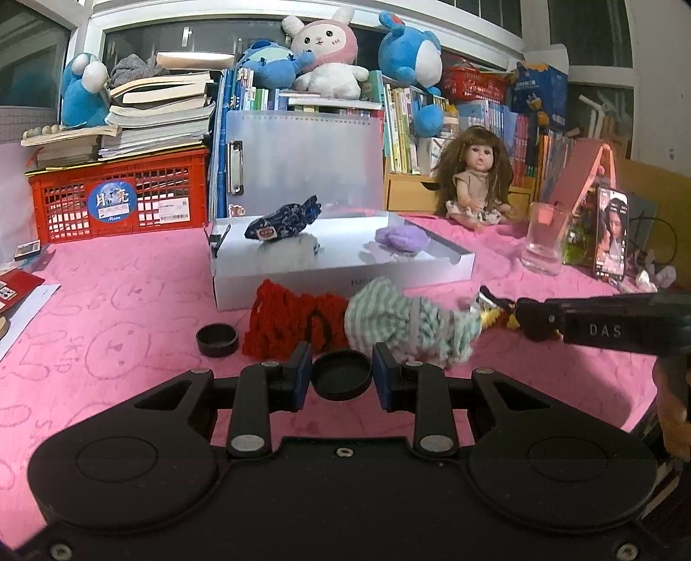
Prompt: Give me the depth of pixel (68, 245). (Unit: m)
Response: Roughly 0.419 m

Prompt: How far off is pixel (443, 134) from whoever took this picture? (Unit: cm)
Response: Roughly 70.4 cm

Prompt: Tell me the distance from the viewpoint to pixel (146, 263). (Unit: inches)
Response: Roughly 14.7 in

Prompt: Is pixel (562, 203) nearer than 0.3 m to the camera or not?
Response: No

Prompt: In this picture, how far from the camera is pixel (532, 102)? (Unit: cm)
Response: Roughly 77.1 cm

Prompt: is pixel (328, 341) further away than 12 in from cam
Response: No

